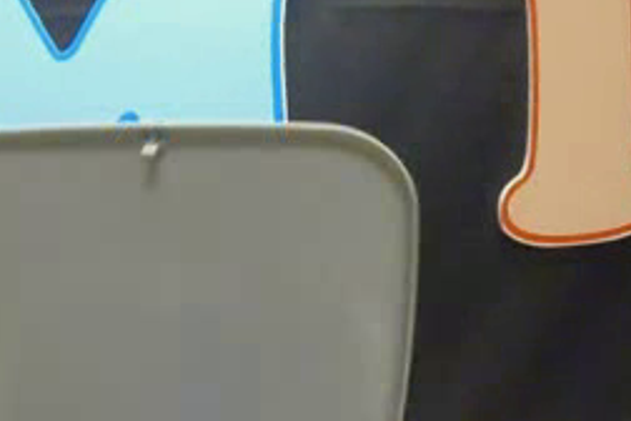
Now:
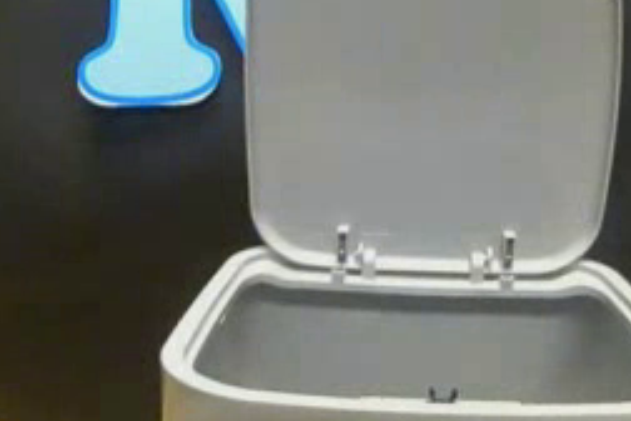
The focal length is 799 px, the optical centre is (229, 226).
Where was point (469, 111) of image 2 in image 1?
[212, 351]
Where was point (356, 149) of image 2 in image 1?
[77, 391]
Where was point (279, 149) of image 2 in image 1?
out of view
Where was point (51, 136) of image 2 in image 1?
out of view
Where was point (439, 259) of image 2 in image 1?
out of view
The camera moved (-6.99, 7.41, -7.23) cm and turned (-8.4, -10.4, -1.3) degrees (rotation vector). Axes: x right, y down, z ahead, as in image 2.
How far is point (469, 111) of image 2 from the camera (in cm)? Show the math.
Same point in image 1: (212, 351)
Lens distortion: too large to triangulate
Depth ≈ 37.9 cm
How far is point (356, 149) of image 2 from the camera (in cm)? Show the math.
Same point in image 1: (77, 391)
Lens distortion: too large to triangulate
Depth ≈ 39.8 cm
